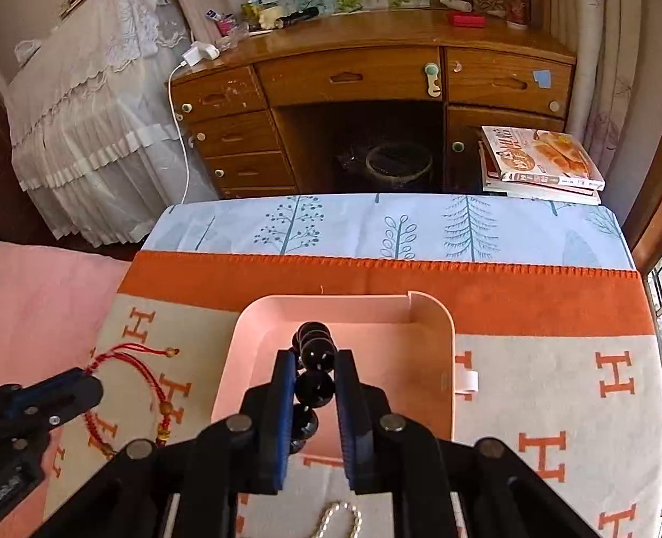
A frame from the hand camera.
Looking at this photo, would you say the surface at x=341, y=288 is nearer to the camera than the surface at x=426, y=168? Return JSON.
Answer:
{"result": true}
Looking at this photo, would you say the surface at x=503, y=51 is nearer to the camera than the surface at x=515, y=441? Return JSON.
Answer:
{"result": false}
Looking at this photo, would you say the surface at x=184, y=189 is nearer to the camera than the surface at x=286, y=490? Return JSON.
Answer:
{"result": false}
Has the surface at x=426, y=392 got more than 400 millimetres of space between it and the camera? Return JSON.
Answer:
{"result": false}
